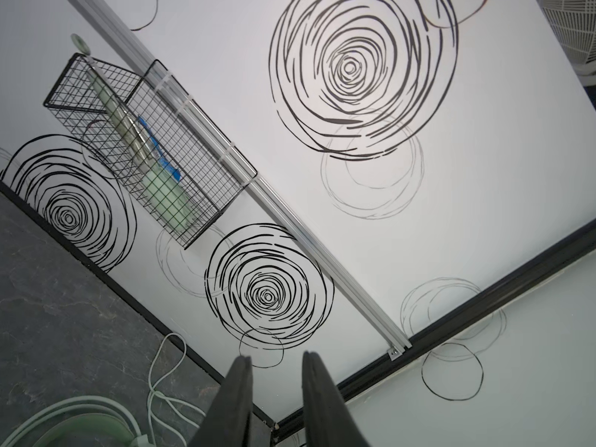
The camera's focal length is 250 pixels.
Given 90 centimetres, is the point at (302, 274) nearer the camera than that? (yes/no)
yes
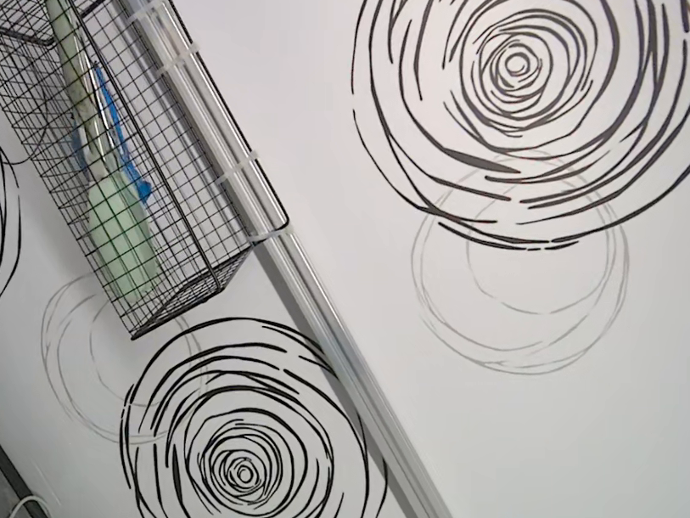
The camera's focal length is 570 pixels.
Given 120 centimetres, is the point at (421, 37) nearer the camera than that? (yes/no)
yes
